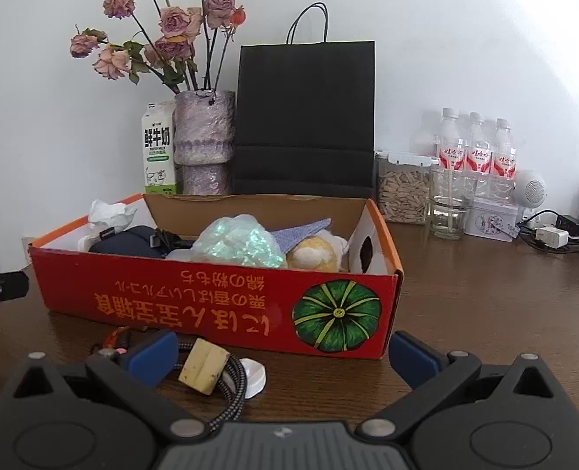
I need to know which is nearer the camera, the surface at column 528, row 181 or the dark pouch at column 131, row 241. the dark pouch at column 131, row 241
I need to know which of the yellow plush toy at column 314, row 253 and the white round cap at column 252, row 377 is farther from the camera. the yellow plush toy
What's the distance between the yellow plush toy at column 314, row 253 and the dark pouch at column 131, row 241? approx. 18 centimeters
